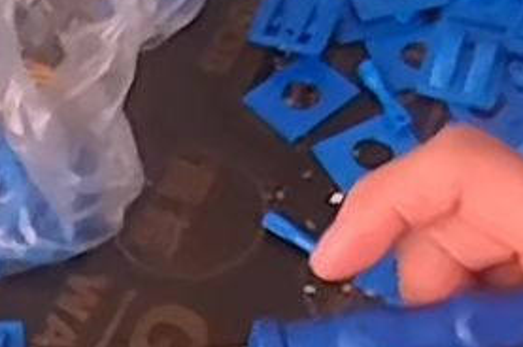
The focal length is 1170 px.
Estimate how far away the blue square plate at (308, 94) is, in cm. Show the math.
Edge pixels: (265, 123), (335, 68)
Physical size ≈ 3.8 cm
Size in the image = √((335 − 265)² + (123 − 68)²) = 89 px
Depth = focal length × physical size / size in the image = 1170 × 3.8 / 89 = 50.0 cm
